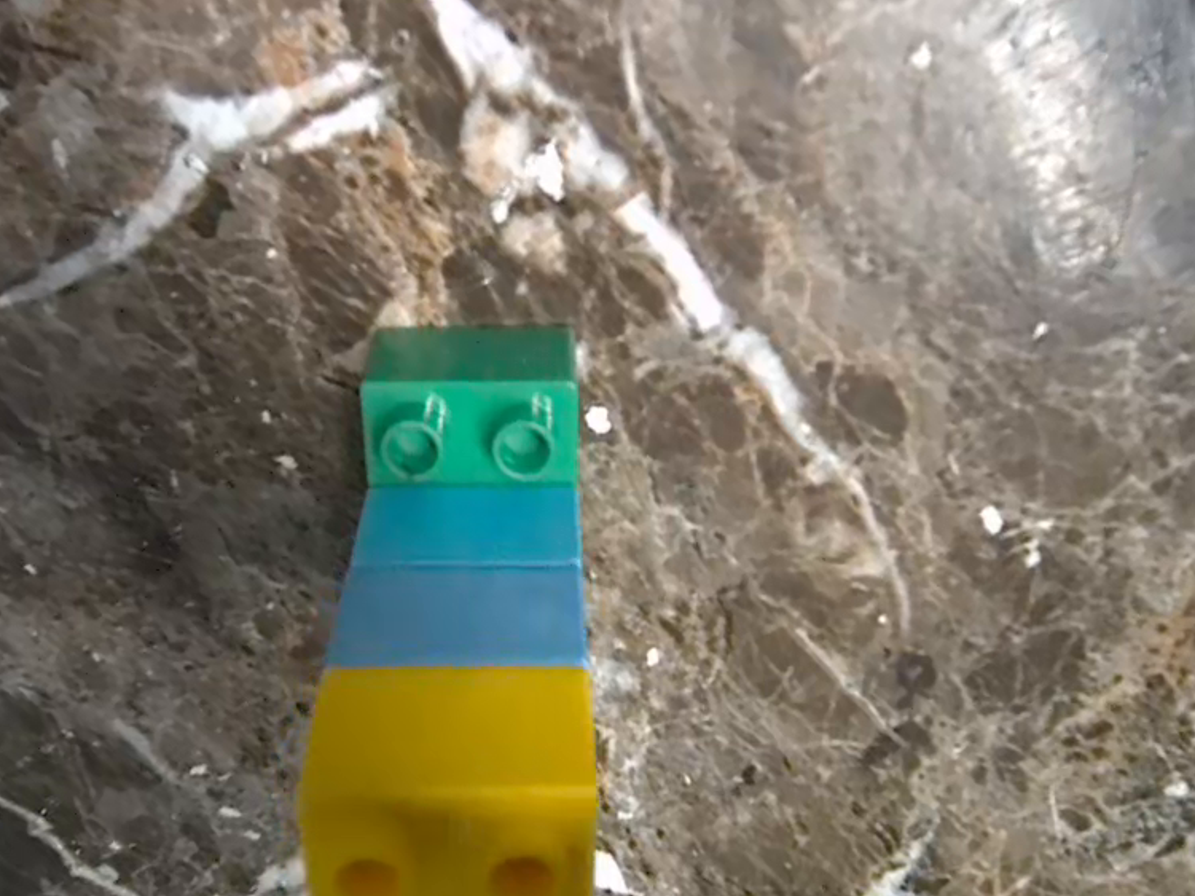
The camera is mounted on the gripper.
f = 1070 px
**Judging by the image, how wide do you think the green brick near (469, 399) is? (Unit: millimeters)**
Around 31 mm, I'd say.

